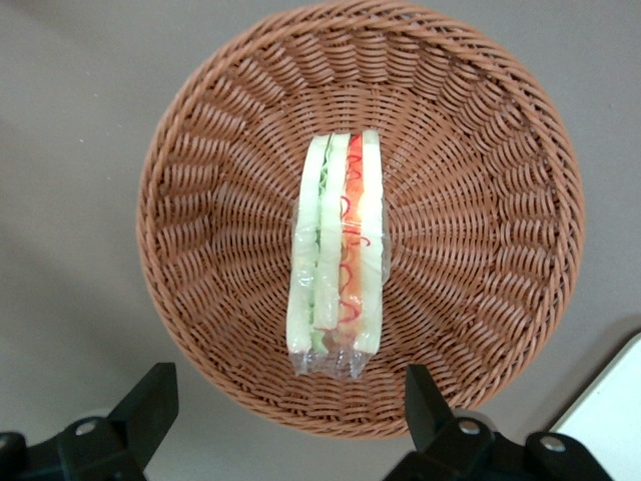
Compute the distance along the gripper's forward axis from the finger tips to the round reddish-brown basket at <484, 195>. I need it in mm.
That'd be 131mm.
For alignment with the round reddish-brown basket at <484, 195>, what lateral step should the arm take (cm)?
It comes to 13.0cm right.
